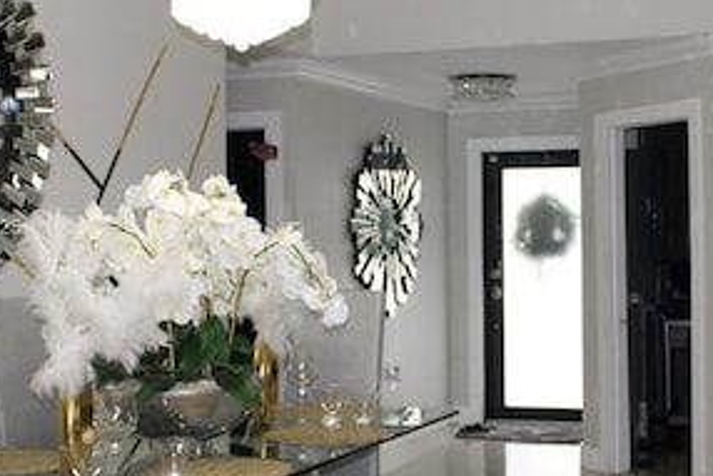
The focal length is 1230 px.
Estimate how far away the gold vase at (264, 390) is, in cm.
370.4
